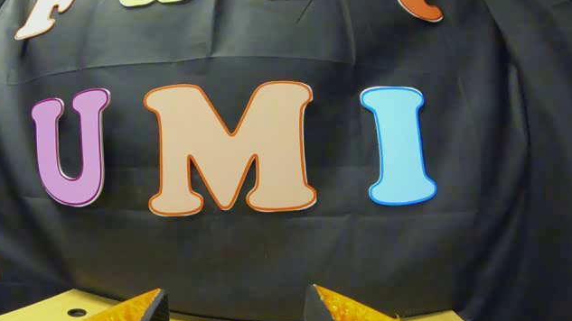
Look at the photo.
how far the point at (x=417, y=134) from the point at (x=367, y=163)
(Unit: centimetres) -> Just about 14.1 cm.
how far the point at (x=413, y=195) from the point at (x=351, y=114)
(Unit: centimetres) -> Just about 23.7 cm.
how far the point at (x=464, y=129) from the point at (x=394, y=220)
(Unit: centimetres) -> Just about 29.7 cm.
Tell me the distance from the camera to the point at (x=351, y=114). (Unit: centimetres) -> It's 61.4 cm away.
depth from camera for the point at (x=367, y=163)
(Unit: centimetres) -> I'd estimate 59.9 cm.
